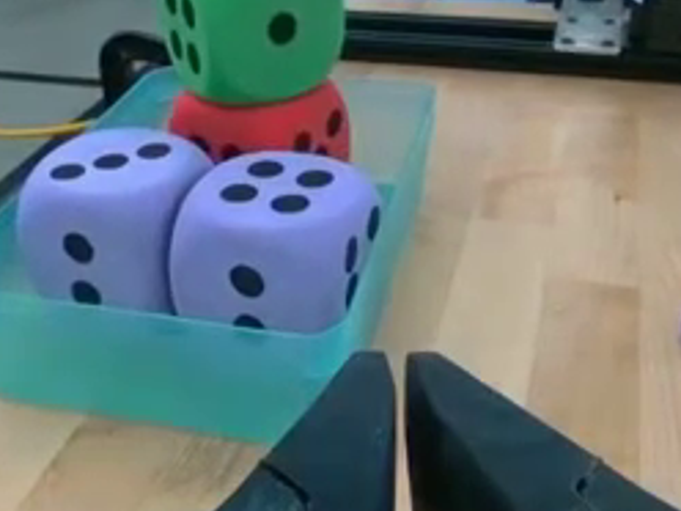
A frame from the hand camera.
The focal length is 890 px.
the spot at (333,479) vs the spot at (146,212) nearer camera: spot at (333,479)
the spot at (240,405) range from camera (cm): 36
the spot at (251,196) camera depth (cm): 40
